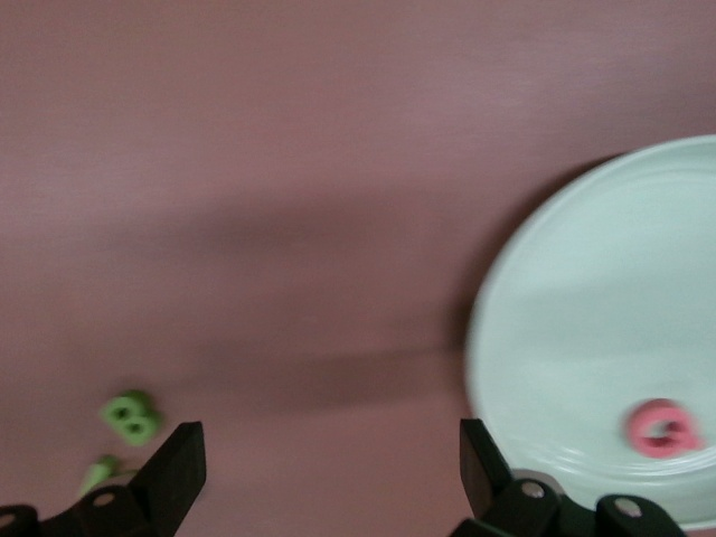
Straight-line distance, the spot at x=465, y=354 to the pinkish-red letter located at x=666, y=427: 4.5 inches.
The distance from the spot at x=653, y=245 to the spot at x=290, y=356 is 7.8 inches.
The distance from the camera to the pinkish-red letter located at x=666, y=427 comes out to 9.1 inches.
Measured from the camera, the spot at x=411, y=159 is 8.5 inches away.
